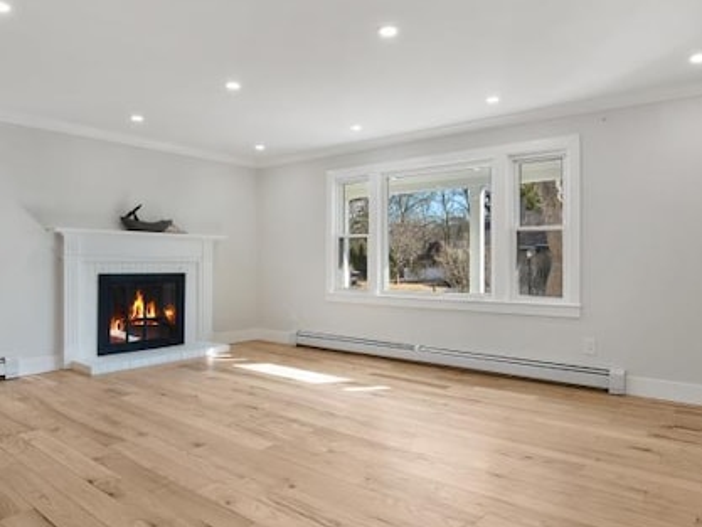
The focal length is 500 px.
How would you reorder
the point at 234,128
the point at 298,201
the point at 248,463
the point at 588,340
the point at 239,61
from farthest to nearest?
the point at 298,201 → the point at 234,128 → the point at 588,340 → the point at 239,61 → the point at 248,463

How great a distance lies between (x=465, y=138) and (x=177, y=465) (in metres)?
3.93

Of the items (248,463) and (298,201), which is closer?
(248,463)

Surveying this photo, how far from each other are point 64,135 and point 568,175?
191 inches

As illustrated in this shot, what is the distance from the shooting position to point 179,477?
2487 mm

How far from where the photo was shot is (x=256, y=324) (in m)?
6.83

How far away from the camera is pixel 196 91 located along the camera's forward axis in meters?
4.02

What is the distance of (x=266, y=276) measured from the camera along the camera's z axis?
22.1 feet

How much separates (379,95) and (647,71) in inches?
77.4

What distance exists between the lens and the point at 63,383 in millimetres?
4374

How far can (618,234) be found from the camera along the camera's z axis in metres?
4.16

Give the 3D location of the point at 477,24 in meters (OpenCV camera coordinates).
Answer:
(0.73, -1.38, 2.86)

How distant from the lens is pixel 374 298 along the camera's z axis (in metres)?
5.68

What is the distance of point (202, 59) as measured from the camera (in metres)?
3.38

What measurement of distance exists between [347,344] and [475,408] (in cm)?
229

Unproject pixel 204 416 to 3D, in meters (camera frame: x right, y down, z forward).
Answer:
(-1.01, 1.05, 3.44)

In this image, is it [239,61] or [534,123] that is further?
[534,123]

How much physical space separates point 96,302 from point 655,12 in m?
5.17

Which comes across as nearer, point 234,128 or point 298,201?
point 234,128

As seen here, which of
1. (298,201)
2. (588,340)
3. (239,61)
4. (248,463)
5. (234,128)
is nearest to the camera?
(248,463)

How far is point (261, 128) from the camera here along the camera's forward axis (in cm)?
512

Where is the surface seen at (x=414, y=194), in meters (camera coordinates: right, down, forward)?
(0.72, -0.78, 5.60)

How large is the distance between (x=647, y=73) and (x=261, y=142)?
3.81 m
